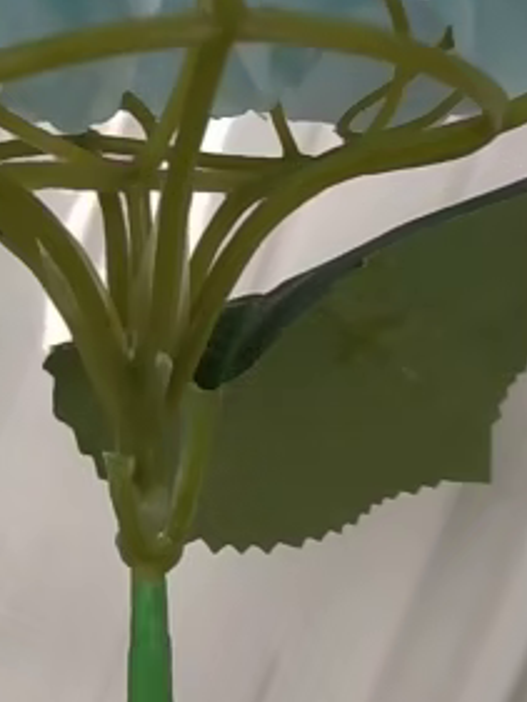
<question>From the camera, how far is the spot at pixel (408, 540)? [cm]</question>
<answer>33.7</answer>
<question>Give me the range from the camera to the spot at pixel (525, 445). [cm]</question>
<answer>33.5</answer>
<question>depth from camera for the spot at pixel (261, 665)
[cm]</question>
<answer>33.6</answer>
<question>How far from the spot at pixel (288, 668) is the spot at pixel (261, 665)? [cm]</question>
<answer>1.0</answer>
